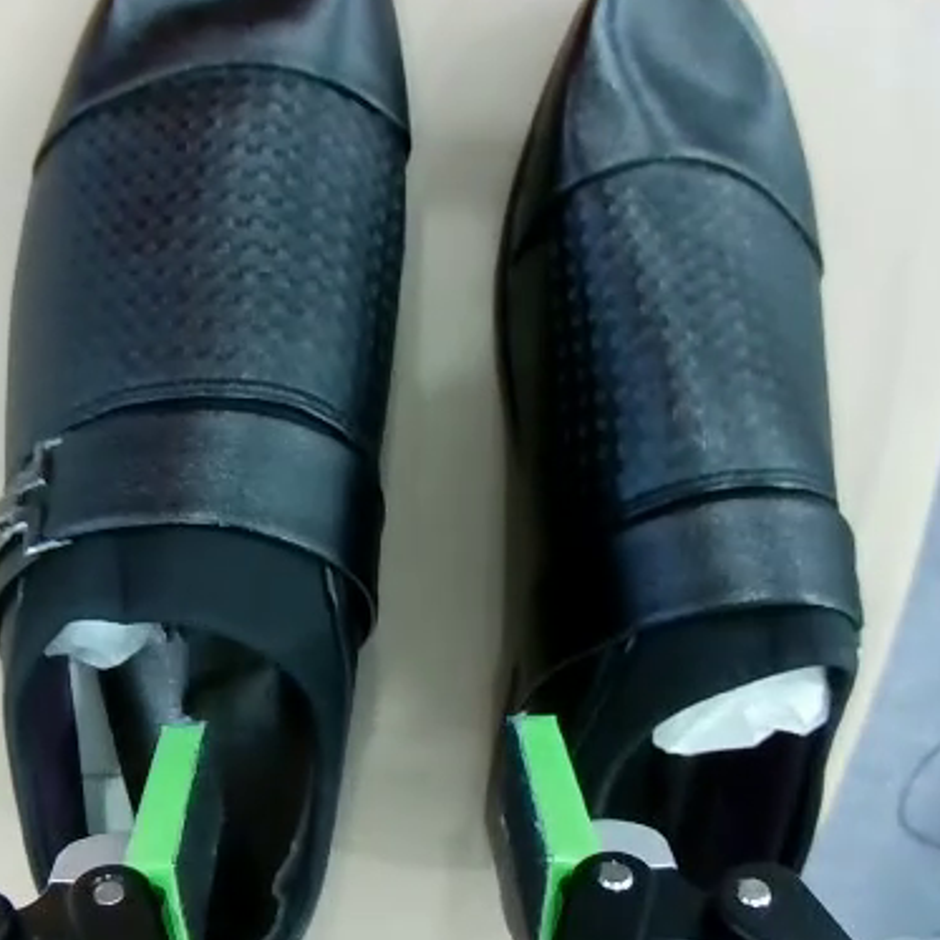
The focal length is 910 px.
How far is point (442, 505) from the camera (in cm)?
24.2
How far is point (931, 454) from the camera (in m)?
0.25
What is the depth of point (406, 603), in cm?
24.8
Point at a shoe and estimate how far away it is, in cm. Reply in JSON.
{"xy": [180, 565], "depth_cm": 14.2}
